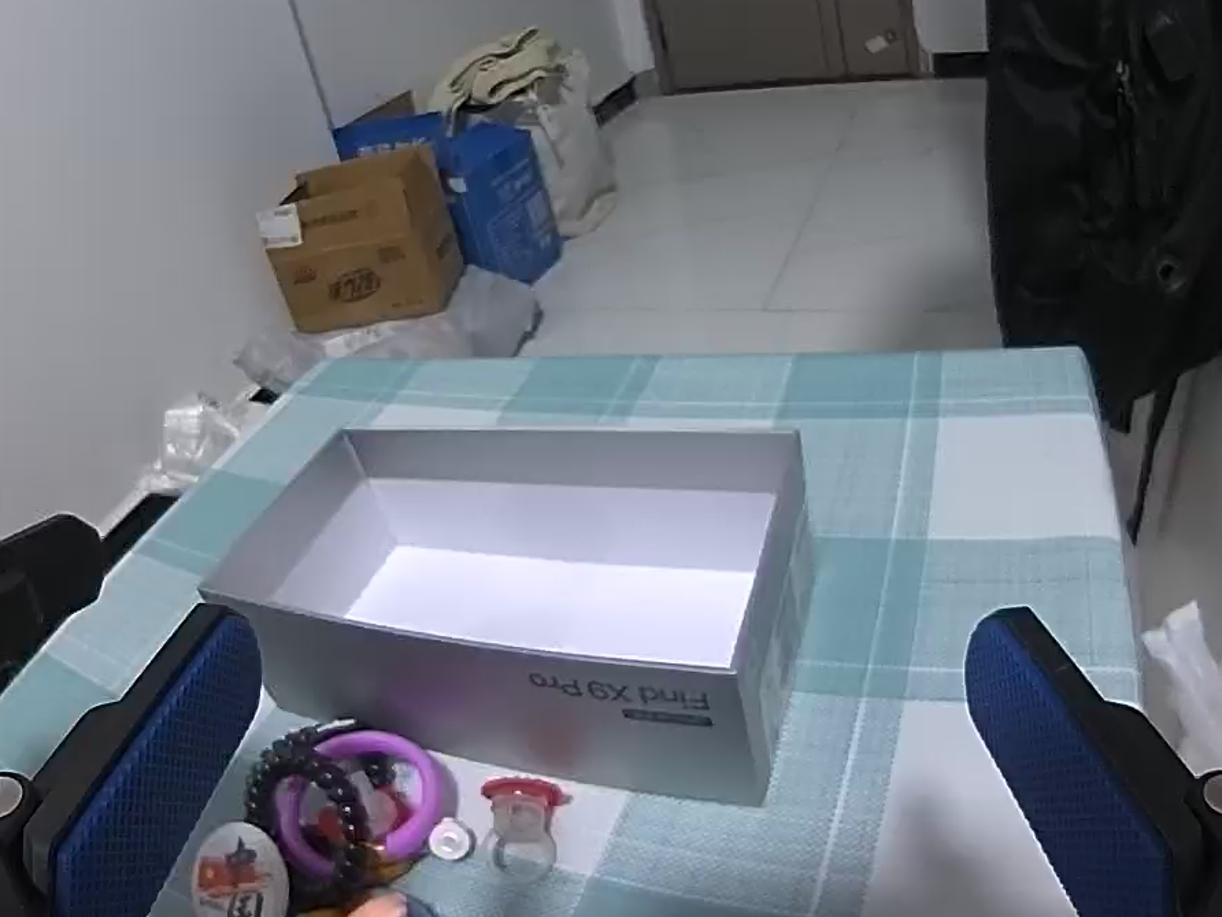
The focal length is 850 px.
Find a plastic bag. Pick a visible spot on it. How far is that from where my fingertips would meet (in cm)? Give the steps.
Where the fingertips would meet: at (624, 599), depth ≈ 12.9 cm
Plastic bag: at (492, 313), depth ≈ 132.1 cm
Ahead = object depth − fingertip depth = 132.1 − 12.9 = 119.2 cm
Right of the fingertips ≈ -19.8 cm
Down from the fingertips ≈ -12.0 cm
Straight-line distance = √(ahead² + right² + down²) = √(119.2² + (-19.8)² + (-12.0)²) = 121.4 cm
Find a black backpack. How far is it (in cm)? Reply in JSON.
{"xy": [1115, 41], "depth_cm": 37.5}
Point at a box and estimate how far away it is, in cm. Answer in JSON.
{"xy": [576, 603], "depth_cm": 29.8}
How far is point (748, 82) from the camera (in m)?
2.549
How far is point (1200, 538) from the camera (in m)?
0.500
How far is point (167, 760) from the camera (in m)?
0.074
